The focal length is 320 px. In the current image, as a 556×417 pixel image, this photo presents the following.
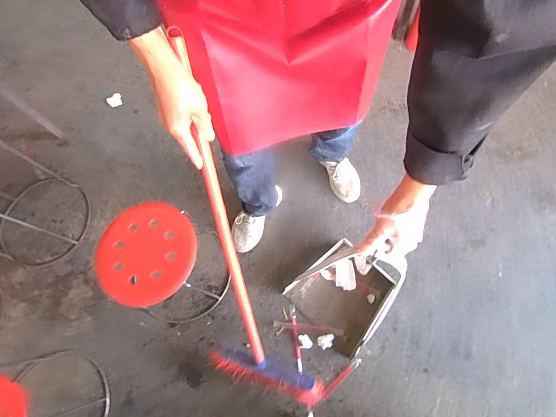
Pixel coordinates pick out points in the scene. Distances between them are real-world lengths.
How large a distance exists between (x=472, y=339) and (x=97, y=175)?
1399mm

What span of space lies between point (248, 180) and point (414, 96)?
1.918ft

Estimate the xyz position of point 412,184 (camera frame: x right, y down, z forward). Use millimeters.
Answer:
(185, -34, 441)

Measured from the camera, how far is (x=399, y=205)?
459 mm

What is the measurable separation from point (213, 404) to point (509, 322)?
0.91 metres

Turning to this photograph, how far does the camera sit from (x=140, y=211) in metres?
0.90

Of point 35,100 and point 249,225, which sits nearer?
point 249,225

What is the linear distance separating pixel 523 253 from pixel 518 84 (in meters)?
0.93

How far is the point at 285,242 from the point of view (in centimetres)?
111.0

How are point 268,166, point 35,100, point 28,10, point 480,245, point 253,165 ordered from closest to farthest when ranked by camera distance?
point 253,165
point 268,166
point 480,245
point 35,100
point 28,10

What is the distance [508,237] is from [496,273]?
12.6cm

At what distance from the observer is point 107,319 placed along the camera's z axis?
106.0cm

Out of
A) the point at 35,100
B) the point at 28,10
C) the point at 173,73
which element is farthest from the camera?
the point at 28,10

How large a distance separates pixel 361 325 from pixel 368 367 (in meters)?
0.12

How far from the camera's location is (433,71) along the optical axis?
12.26 inches

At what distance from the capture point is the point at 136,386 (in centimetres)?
98.9

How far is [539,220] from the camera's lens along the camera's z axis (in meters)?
1.03

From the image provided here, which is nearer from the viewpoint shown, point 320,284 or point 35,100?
point 320,284

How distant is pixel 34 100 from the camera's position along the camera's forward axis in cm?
132.0

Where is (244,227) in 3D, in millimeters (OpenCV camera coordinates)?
(-113, 65, 1069)

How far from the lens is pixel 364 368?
952mm

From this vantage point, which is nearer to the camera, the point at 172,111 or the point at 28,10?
the point at 172,111

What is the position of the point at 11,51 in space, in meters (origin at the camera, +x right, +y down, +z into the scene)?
(-1.247, -0.734, 1.496)
